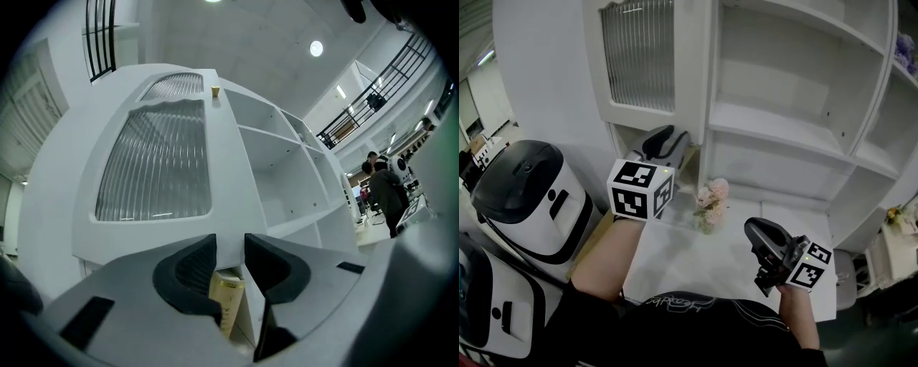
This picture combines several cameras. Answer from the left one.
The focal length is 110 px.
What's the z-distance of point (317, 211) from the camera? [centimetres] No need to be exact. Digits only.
38
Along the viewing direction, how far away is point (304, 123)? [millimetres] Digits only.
660
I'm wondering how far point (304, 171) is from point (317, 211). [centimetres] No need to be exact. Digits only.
19
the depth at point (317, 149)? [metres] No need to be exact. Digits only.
0.58
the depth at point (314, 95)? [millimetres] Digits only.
3041
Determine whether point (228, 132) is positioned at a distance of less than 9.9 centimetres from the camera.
Nope.
